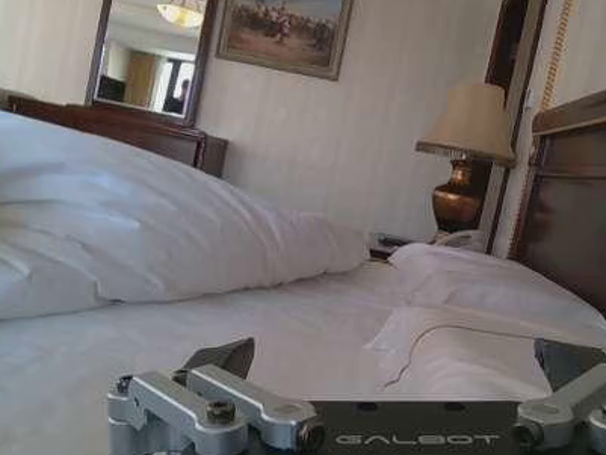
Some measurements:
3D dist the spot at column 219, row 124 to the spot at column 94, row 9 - 3.6 ft.
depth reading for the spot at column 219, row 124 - 12.9 ft.
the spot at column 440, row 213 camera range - 8.3 ft.
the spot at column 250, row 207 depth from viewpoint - 3.9 ft.
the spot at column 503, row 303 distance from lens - 3.9 ft.
